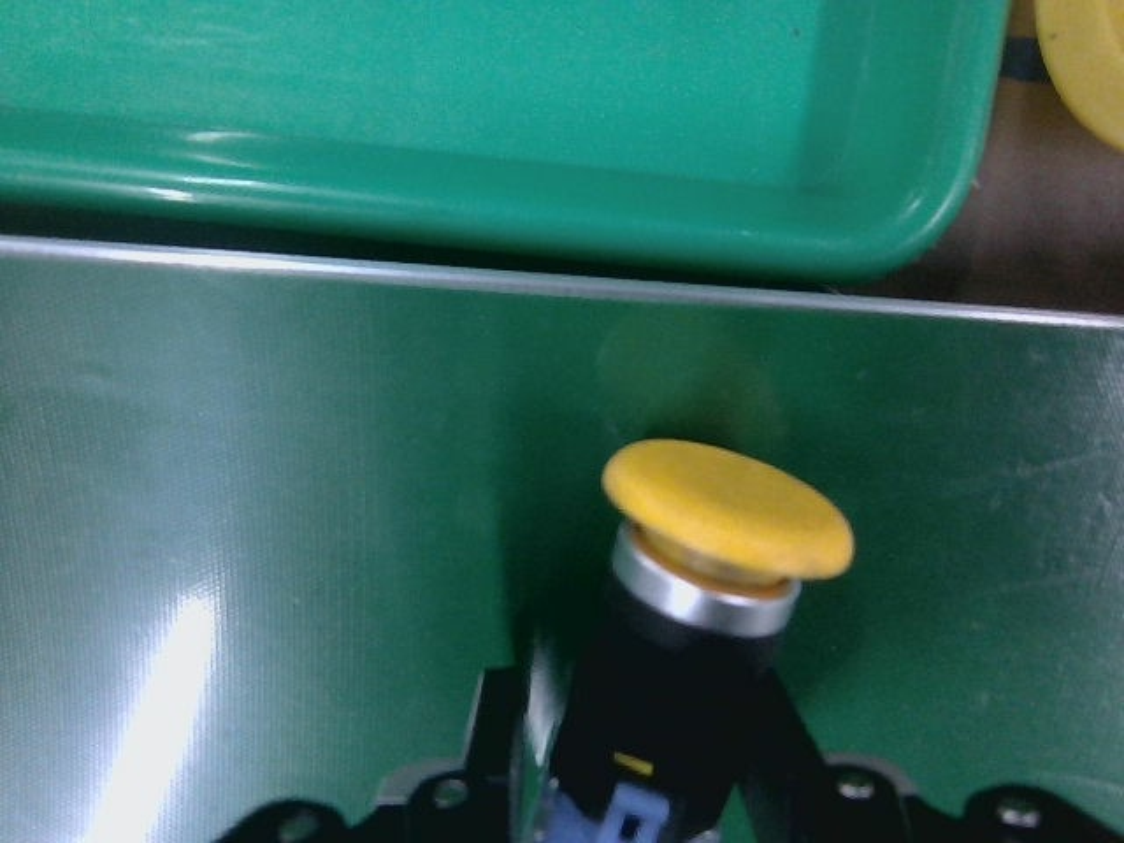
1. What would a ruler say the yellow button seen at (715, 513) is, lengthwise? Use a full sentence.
From one end to the other, the yellow button seen at (715, 513) is roughly 40 mm.
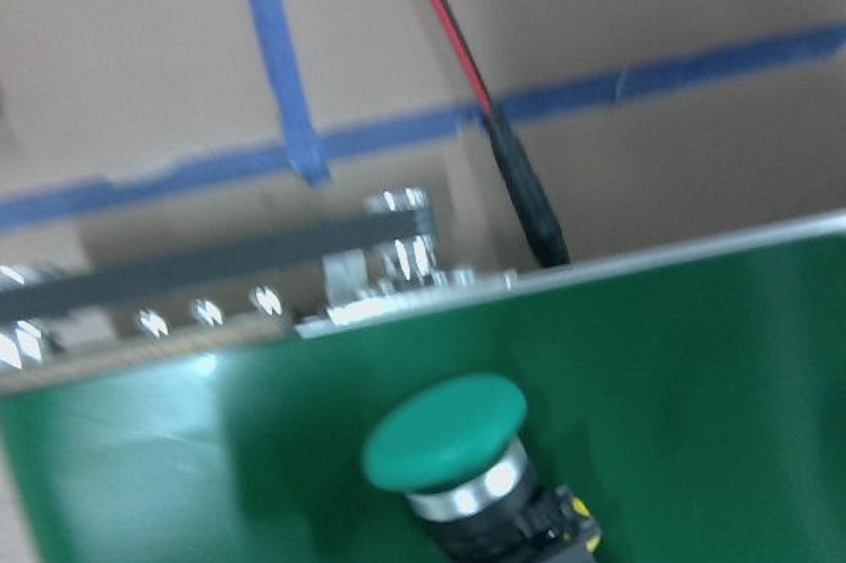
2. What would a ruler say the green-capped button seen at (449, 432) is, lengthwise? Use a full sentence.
From one end to the other, the green-capped button seen at (449, 432) is roughly 42 mm.
